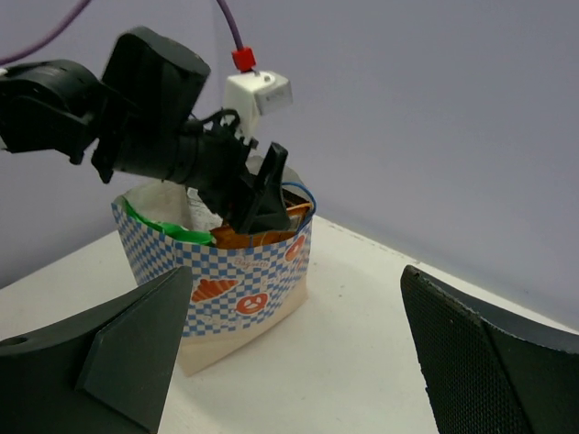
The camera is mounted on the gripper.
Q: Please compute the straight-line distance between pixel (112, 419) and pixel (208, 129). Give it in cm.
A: ~29.7 centimeters
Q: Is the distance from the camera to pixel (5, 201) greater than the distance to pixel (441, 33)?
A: Yes
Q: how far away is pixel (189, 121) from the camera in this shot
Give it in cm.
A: ~32.3 centimeters
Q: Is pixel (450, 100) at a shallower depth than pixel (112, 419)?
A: No
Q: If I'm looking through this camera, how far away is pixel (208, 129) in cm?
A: ~35.0 centimeters
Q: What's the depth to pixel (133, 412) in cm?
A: ~9.7 centimeters
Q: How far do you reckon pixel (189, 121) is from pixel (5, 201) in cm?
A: ~65.1 centimeters
